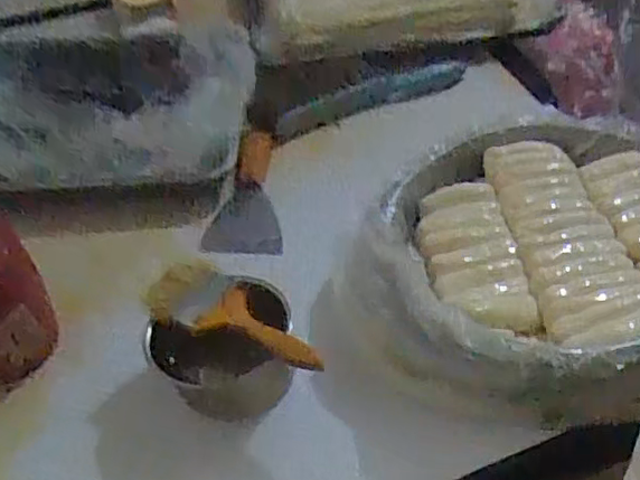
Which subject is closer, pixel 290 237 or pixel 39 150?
pixel 290 237

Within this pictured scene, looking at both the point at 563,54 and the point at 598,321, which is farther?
the point at 563,54

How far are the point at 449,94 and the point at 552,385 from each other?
0.595 metres

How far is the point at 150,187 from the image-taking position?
93.9cm

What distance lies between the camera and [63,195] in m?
0.939

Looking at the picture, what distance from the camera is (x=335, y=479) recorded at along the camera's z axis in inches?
24.99

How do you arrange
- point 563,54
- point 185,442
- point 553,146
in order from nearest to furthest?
1. point 185,442
2. point 553,146
3. point 563,54

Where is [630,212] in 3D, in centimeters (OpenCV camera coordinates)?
(33.4, -3.4, 72.8)

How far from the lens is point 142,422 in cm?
70.2

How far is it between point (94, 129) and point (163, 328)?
1.439ft

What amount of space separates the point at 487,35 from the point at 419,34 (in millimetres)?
114

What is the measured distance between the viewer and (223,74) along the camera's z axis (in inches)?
45.09

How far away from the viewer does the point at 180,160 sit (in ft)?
3.138

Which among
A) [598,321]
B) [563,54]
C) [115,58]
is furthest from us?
[563,54]

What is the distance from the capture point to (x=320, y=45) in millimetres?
1095

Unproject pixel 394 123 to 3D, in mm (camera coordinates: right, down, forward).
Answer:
(117, -173, 1102)

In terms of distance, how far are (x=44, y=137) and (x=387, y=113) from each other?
46.6cm

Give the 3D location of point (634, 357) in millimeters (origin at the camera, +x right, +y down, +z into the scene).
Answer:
(269, 98, 561)

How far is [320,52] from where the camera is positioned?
1.120 meters

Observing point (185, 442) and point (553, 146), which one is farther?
point (553, 146)

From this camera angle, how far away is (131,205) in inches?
37.11

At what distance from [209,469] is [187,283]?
177 millimetres

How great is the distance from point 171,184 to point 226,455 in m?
0.383
